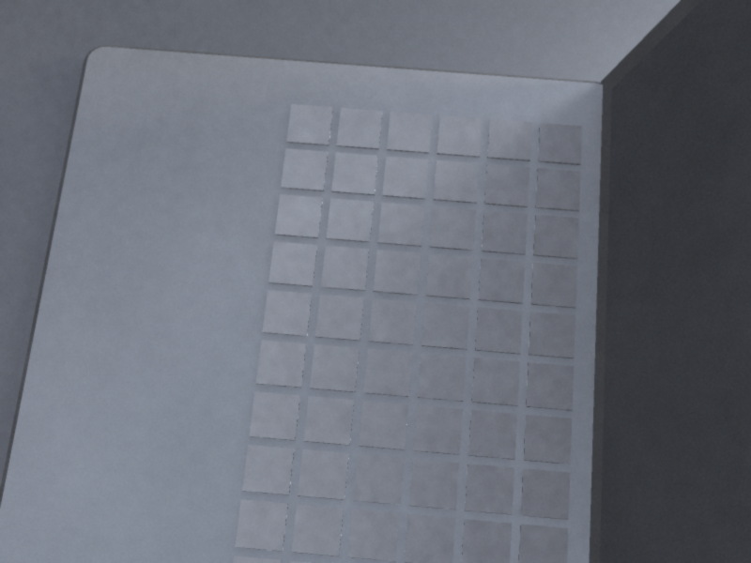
**Question:** How far does point column 658, row 559 lie from the point of view of this shot?
A: 1731 millimeters B: 367 millimeters C: 797 millimeters D: 3757 millimeters
**Answer:** B

**Question:** Can you tell how much farther the camera is from point column 376, row 96 than from point column 654, row 235?
A: 33 millimeters B: 66 millimeters
**Answer:** B

**Question:** Give me the direct distance from point column 498, row 334 to point column 207, row 193.
A: 23 millimeters B: 40 millimeters C: 69 millimeters D: 120 millimeters
**Answer:** D

